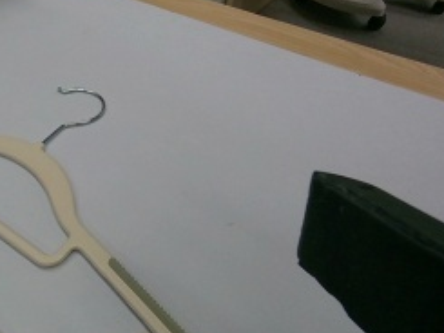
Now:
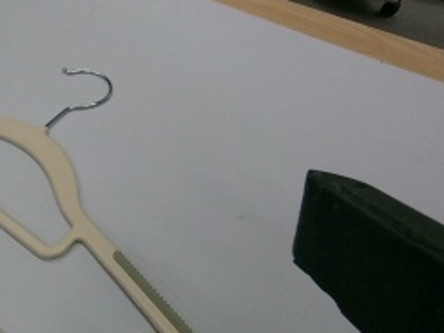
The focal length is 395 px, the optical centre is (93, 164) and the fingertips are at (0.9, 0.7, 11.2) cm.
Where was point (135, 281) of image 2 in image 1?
[130, 286]
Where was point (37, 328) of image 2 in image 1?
[37, 332]
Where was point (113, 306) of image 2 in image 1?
[109, 310]
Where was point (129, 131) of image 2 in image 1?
[123, 145]
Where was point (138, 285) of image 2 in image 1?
[133, 290]
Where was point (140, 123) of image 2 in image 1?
[133, 138]
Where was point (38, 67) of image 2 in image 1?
[34, 88]
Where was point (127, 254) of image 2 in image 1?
[122, 261]
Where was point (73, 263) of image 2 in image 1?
[70, 271]
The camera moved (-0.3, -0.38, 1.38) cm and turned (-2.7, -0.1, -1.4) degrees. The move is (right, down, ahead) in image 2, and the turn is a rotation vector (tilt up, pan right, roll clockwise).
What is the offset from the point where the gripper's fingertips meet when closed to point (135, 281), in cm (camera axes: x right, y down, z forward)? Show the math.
In image 1: (130, 286)
Lens distortion: small
Without the rotation = (130, 286) rotated by (2.7, 0.1, 1.4) degrees = (127, 267)
Shift in y = 267 − 281 = -14 px
Pixels from centre = 267 − 164 = 103 px
Depth = (focal length × move down − pixels from centre × move ahead) ÷ shift = (395 × (-0.38) − 103 × 1.38) ÷ (-14) = (-150.1 − 142.14) ÷ (-14) = -292.24 ÷ (-14) = 20.9 cm
Right of the camera = (x − centre x) × depth ÷ focal length = (135 − 93) × 20.9 ÷ 395 = 2.2 cm
Down from the camera = (y − centre y) × depth ÷ focal length = (281 − 164) × 20.9 ÷ 395 = 6.2 cm
Offset = (right, down, depth) − fingertips = (2.2, 6.2, 20.9) − (0.9, 0.7, 11.2) = (1.3, 5.5, 9.7) cm
If I closed now, would that point be between the fingertips? no
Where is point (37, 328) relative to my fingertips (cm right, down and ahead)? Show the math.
In image 1: (37, 332)
Lens distortion: small
Without the rotation = (37, 332) rotated by (2.7, 0.1, 1.4) degrees = (35, 309)
Shift in y = 309 − 328 = -19 px
Pixels from centre = 309 − 164 = 145 px
Depth = (focal length × move down − pixels from centre × move ahead) ÷ shift = (395 × (-0.38) − 145 × 1.38) ÷ (-19) = (-150.1 − 200.1) ÷ (-19) = -350.2 ÷ (-19) = 18.4 cm
Right of the camera = (x − centre x) × depth ÷ focal length = (37 − 93) × 18.4 ÷ 395 = -2.6 cm
Down from the camera = (y − centre y) × depth ÷ focal length = (328 − 164) × 18.4 ÷ 395 = 7.6 cm
Offset = (right, down, depth) − fingertips = (-2.6, 7.6, 18.4) − (0.9, 0.7, 11.2) = (-3.5, 6.9, 7.2) cm
If I closed now, would that point be between the fingertips? no
